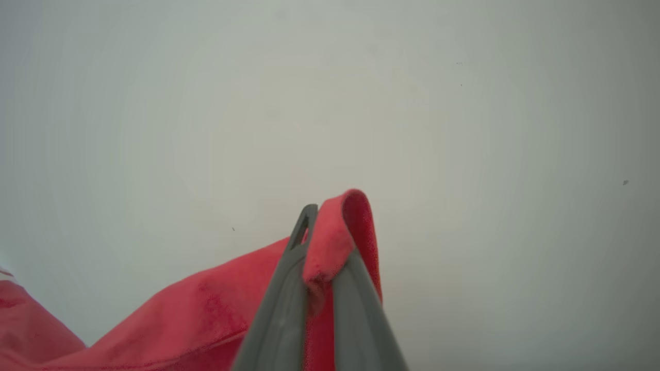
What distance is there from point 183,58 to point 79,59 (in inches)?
9.35

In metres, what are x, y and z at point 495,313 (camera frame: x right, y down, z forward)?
(0.245, 0.162, 0.372)

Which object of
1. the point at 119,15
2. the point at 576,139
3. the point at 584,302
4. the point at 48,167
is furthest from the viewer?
the point at 48,167

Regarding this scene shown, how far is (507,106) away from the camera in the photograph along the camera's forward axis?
310 mm

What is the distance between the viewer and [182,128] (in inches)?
18.15

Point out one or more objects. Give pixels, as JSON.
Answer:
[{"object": "garment", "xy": [206, 309]}]

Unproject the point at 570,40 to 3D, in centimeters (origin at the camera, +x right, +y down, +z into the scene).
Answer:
(27.5, -18.9, 27.5)

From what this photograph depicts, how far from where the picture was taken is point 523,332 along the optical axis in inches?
14.39

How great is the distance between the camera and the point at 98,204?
560mm

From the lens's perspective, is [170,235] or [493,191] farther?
[170,235]

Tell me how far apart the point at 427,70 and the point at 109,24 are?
1.847ft

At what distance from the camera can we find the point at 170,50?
16.80 inches

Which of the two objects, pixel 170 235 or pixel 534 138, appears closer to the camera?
pixel 534 138

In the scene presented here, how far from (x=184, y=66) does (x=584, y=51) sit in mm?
567

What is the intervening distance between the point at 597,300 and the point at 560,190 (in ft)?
0.54

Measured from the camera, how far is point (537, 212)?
326mm

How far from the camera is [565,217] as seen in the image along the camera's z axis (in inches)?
12.48

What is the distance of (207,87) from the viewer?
16.74 inches
